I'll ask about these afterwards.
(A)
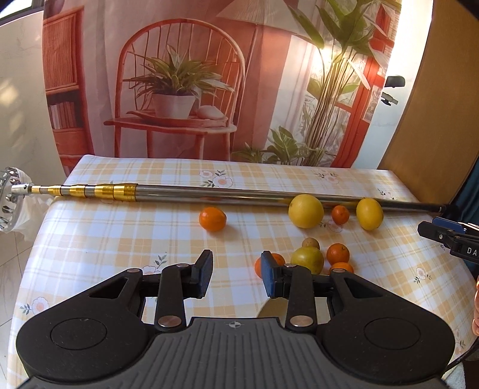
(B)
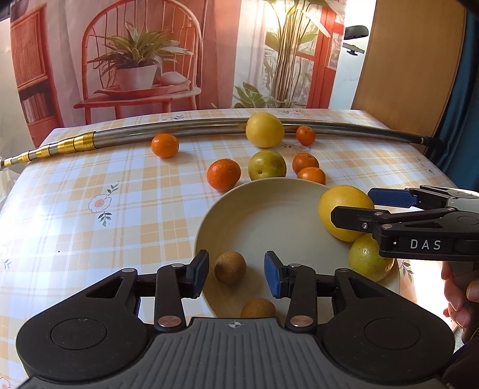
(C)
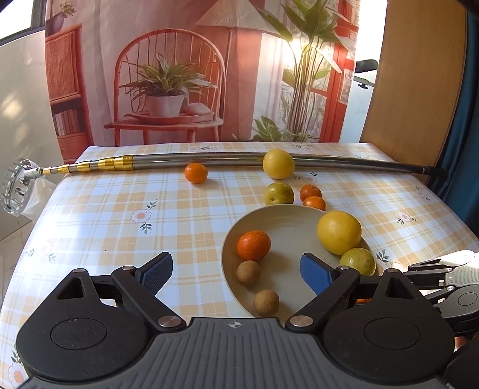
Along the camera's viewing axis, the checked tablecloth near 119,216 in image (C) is 30.9 centimeters out.
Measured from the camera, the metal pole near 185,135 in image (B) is 34.5 centimeters away.
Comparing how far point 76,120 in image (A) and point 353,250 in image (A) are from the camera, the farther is point 76,120 in image (A).
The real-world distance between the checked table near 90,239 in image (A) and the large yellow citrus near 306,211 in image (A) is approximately 33.2 centimeters.
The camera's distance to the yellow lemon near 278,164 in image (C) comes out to 39.2 centimeters.
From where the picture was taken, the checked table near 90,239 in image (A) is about 27.9 centimeters away.
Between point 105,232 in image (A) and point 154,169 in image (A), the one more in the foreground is point 105,232 in image (A).
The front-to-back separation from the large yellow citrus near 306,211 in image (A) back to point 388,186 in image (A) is 20.1 centimeters.
